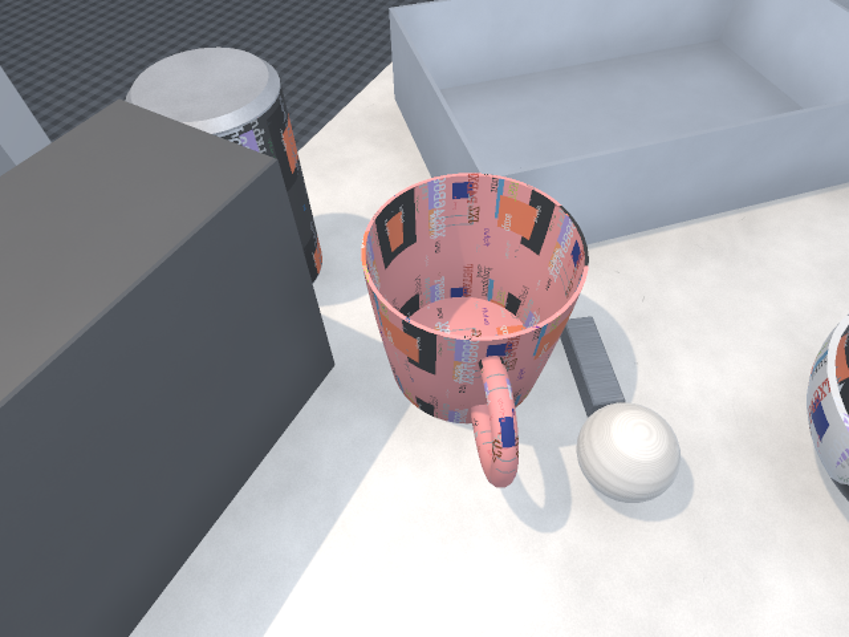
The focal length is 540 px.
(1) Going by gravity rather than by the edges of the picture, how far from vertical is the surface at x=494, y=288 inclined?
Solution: approximately 6 degrees
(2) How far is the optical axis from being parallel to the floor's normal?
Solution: approximately 36 degrees
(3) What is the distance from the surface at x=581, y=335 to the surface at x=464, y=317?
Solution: approximately 0.064 m
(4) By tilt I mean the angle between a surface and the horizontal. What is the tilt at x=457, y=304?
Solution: approximately 1 degree
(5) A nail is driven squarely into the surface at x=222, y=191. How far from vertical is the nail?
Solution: approximately 0 degrees
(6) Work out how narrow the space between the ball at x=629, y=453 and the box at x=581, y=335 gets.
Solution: approximately 0.007 m
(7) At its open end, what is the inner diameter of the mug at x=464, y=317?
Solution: approximately 0.090 m
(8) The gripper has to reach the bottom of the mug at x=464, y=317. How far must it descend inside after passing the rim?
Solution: approximately 0.082 m
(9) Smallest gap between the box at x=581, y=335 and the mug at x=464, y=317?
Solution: approximately 0.013 m
